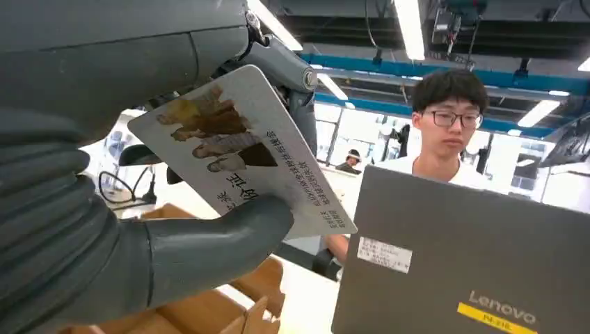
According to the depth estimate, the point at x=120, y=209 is 0.686 meters from the camera.
